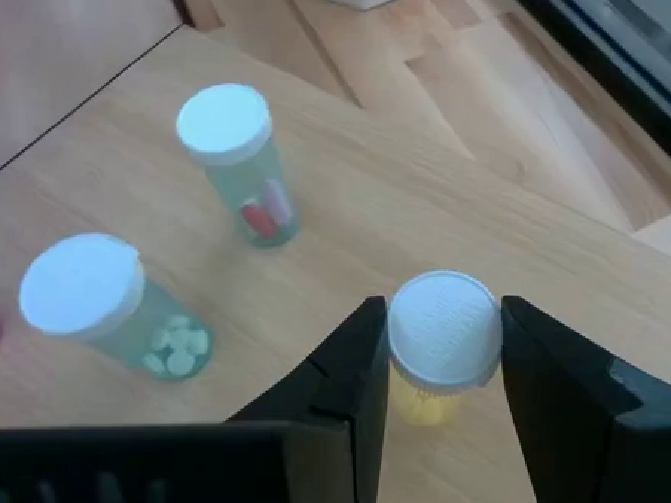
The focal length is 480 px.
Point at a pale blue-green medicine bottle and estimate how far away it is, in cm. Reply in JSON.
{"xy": [225, 122], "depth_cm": 13.8}
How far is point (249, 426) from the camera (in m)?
0.04
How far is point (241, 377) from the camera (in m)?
0.16
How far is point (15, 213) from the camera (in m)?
0.19
